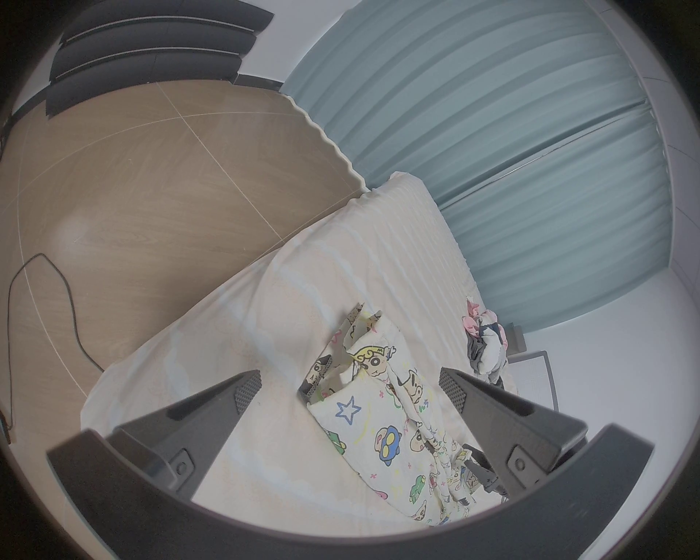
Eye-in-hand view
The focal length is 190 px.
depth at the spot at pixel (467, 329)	0.6 meters
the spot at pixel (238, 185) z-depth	0.7 meters
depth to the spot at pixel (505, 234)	1.2 meters
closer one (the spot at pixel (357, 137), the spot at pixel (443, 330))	The spot at pixel (443, 330)
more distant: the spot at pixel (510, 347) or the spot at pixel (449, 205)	The spot at pixel (510, 347)
